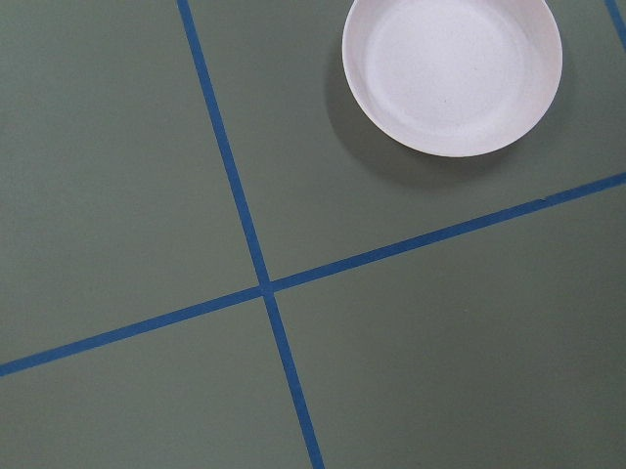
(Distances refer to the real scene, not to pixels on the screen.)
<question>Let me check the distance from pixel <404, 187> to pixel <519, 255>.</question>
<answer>I get 123 mm.</answer>
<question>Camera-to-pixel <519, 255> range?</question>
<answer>The depth is 419 mm.</answer>
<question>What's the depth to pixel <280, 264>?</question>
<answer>419 mm, roughly.</answer>
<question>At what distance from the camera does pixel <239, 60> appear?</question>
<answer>It's 440 mm away.</answer>
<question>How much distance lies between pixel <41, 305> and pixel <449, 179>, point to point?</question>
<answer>They're about 395 mm apart.</answer>
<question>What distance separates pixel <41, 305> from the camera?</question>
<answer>Around 416 mm.</answer>
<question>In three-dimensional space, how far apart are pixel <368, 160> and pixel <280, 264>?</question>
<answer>Looks like 128 mm.</answer>
